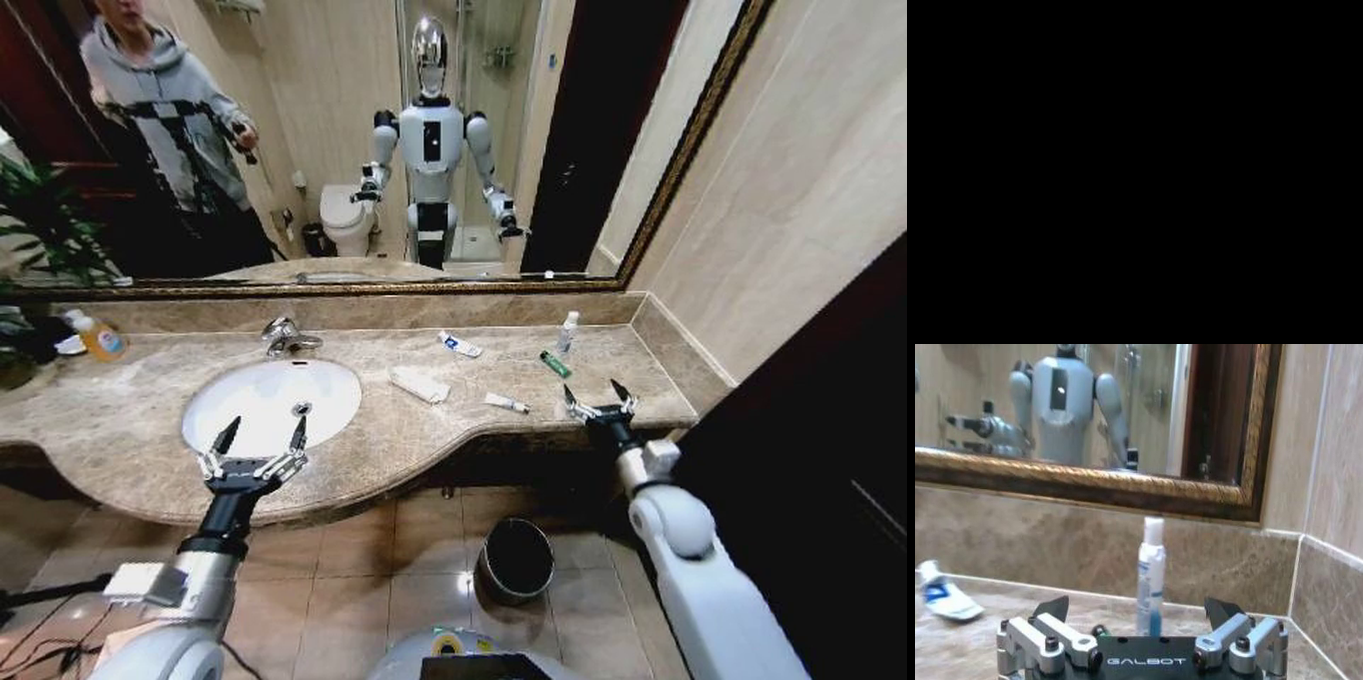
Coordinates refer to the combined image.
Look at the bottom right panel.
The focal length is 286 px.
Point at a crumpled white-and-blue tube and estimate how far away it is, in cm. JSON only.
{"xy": [949, 597], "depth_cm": 46.6}
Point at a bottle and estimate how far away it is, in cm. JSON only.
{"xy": [1148, 575], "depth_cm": 40.2}
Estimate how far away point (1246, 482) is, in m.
0.505
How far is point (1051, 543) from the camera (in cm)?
53.6
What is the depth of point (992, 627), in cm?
41.5
